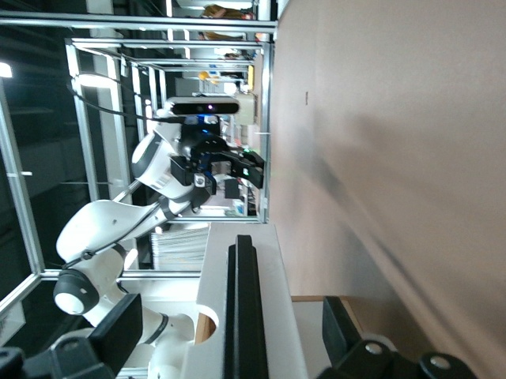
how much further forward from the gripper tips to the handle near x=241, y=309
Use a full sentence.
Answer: In the pointing direction, the distance still to close between the jaws and the handle near x=241, y=309 is 2.4 cm.
